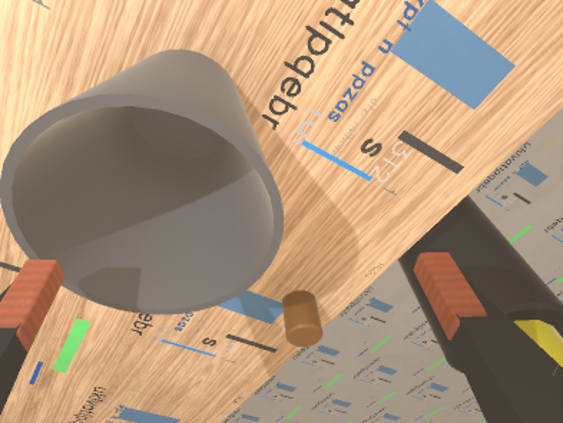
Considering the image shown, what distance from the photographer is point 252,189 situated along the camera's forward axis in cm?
14.0

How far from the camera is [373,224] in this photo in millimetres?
234

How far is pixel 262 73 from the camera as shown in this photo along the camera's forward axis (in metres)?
0.173

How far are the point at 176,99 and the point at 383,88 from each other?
0.124 meters

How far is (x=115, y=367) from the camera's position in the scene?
303mm

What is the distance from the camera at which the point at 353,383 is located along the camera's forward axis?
1967mm

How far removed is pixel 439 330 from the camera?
301 millimetres

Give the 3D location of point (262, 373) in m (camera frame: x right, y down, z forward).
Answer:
(-0.017, 0.139, 0.325)

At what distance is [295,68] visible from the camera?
17.3cm

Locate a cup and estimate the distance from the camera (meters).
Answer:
(148, 189), 0.166 meters

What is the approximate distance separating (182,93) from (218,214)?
69 mm

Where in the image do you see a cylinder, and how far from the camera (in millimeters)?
[301,319], 243 millimeters

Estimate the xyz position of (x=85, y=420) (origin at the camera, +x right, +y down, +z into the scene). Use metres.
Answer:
(-0.190, 0.202, 0.351)

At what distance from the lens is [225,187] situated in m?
0.165
